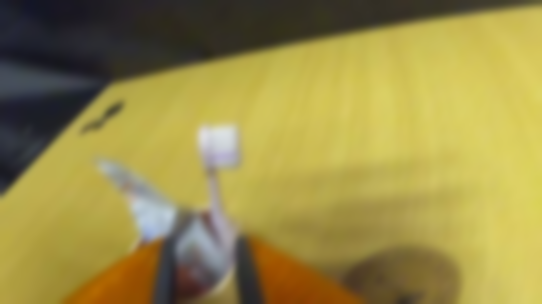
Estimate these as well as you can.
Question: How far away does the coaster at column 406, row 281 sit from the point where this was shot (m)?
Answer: 0.200

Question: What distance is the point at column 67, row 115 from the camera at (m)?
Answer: 0.730

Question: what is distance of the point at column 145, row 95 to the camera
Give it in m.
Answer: 0.581

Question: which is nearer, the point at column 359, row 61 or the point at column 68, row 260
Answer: point at column 68, row 260

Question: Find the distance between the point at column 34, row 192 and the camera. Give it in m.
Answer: 0.454

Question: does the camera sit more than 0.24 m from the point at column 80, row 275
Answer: Yes

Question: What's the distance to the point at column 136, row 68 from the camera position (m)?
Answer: 0.613

